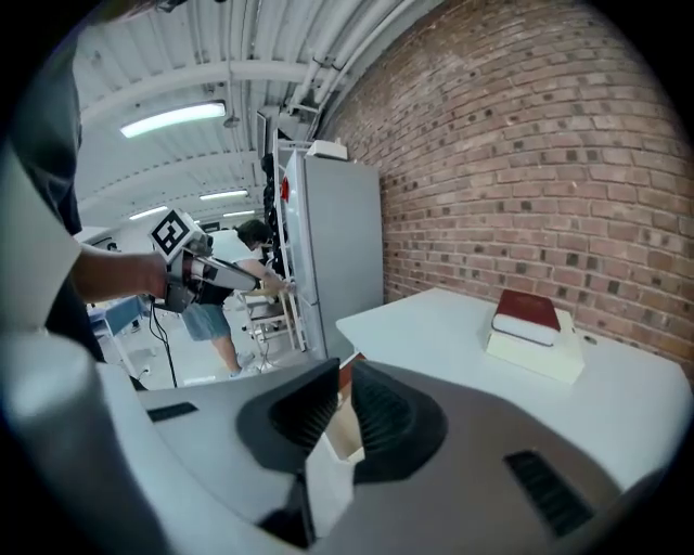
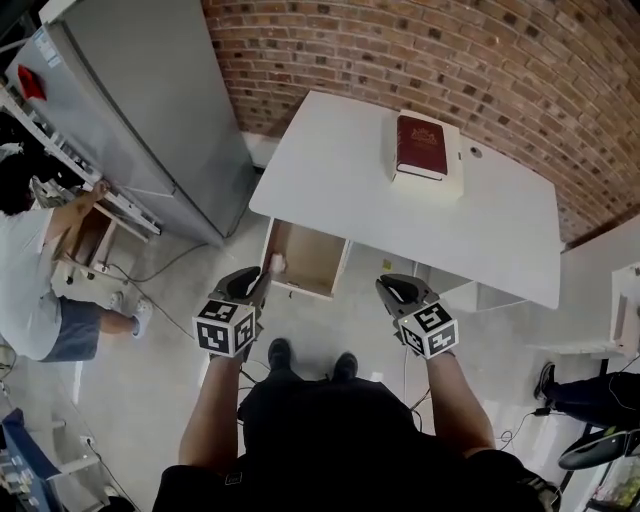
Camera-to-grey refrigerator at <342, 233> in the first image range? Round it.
37 in
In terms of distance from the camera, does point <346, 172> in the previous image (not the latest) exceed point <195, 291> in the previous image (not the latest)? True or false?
true
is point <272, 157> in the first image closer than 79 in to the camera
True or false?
true
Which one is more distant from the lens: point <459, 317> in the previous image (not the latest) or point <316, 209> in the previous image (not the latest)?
point <316, 209> in the previous image (not the latest)
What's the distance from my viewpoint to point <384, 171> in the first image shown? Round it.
39 in
